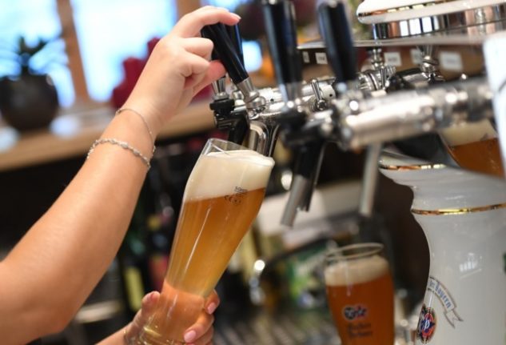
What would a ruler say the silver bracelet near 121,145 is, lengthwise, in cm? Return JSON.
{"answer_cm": 6}

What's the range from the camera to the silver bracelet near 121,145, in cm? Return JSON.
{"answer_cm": 136}

